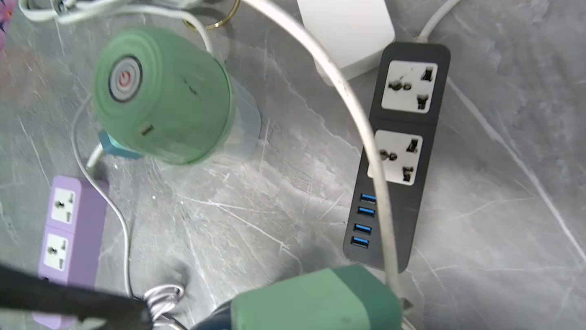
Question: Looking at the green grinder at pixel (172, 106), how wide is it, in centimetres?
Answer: 7.8 cm

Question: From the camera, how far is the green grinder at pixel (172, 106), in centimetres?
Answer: 17.3 cm

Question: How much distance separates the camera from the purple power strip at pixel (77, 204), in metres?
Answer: 0.305 m

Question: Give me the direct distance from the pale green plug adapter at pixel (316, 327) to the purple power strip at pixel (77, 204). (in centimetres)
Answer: 35.0 cm

